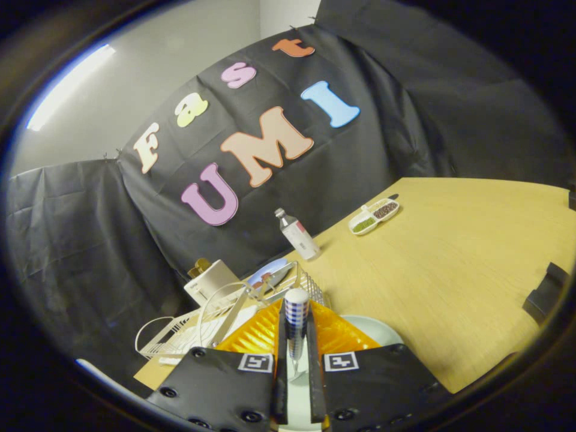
What is the depth value of the spot at x=232, y=223? [millimetres]
Answer: The camera is 966 millimetres from the spot at x=232, y=223.
how far away is the spot at x=371, y=125 from the camera in this shot
[millimetres]
Answer: Maybe 700 millimetres.
closer to camera: the spot at x=339, y=239 or the spot at x=382, y=298?
Answer: The nearer one is the spot at x=382, y=298.
Where along the depth axis is the spot at x=230, y=124, counting from the camera? [millimetres]
Answer: I'd say 865 millimetres.
Need depth of the spot at x=394, y=91 from the camera. [millimetres]
Answer: Close to 626 millimetres.
Please tell me the depth of the spot at x=391, y=259 as seen from the camera. [millimetres]
Answer: I'd say 298 millimetres.
